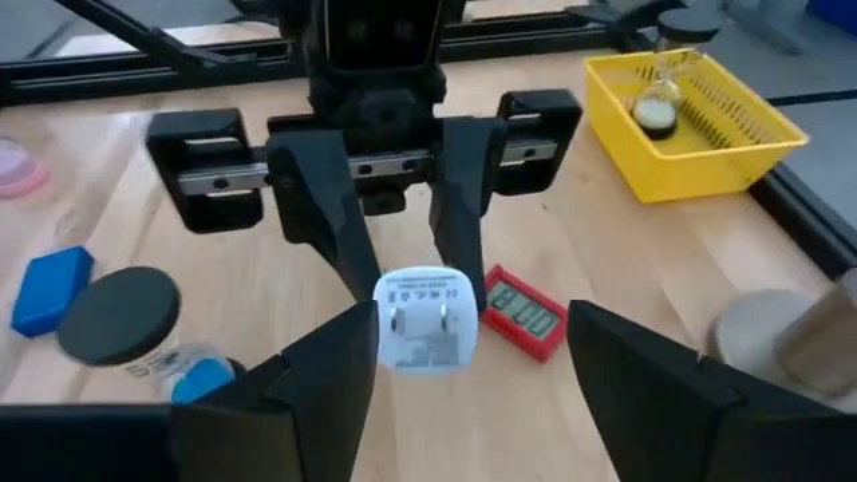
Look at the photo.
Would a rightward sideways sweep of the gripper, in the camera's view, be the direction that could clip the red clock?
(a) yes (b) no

(a) yes

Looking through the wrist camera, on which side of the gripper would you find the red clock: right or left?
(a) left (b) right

(b) right

